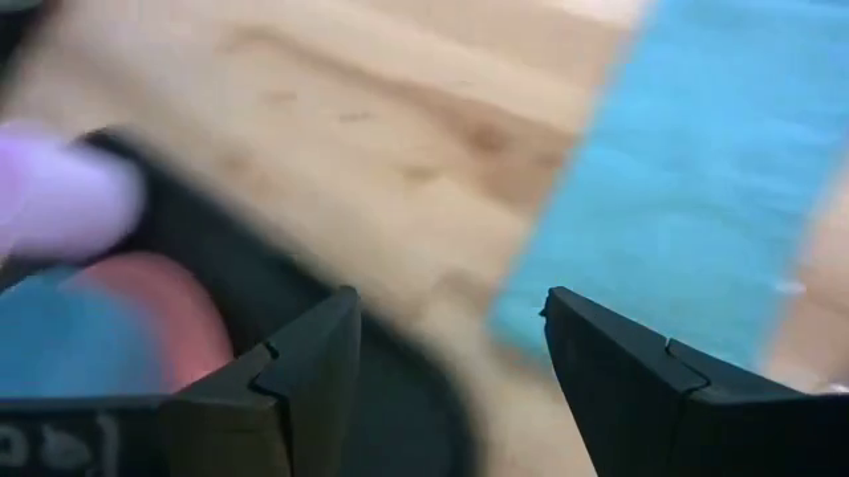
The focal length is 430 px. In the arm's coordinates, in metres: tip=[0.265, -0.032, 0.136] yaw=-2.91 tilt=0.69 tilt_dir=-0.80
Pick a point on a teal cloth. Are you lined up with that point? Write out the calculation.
Teal cloth: pixel (694, 186)
Where the gripper would land if lowered vertically: (549, 325)
Gap right in the image ≈ 0.086 m
Gap up in the image ≈ 0.078 m
Image right, in the arm's axes = (cos(yaw), sin(yaw)) = (cos(-2.91), sin(-2.91)) = (-0.973, -0.230)
Image up, in the arm's axes = (-sin(yaw), cos(yaw)) = (0.230, -0.973)
Move = gap right × image right + gap up × image up = 0.086 × (-0.973, -0.230) + 0.078 × (0.230, -0.973) = (-0.066, -0.096) m
New position = tip + move = (0.265, -0.032) + (-0.066, -0.096) = (0.199, -0.128) m
Distance to move = √((-0.066)² + (-0.096)²) = 0.116 m
Lined up (within 0.02 m)? 0.116 ≥ 0.02, so no
